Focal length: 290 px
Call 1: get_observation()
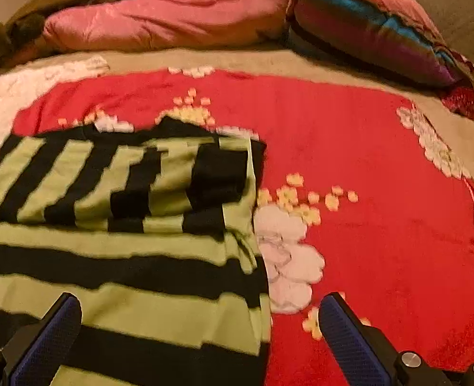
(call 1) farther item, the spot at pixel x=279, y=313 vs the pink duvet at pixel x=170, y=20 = the pink duvet at pixel x=170, y=20
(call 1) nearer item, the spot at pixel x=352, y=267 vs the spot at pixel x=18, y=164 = the spot at pixel x=352, y=267
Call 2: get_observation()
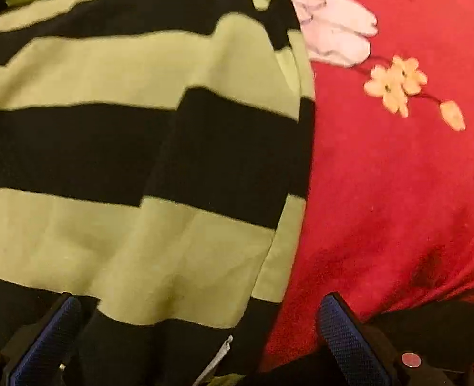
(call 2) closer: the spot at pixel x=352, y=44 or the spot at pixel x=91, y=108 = the spot at pixel x=91, y=108
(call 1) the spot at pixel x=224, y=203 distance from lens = 315 mm
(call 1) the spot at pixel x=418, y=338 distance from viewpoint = 208 mm
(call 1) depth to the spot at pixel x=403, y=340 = 208 mm
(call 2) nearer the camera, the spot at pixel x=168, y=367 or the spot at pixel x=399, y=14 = the spot at pixel x=168, y=367
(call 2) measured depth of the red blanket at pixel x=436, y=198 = 112 mm
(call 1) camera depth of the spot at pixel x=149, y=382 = 181 mm
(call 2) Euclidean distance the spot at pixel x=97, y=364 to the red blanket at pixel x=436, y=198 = 157 mm
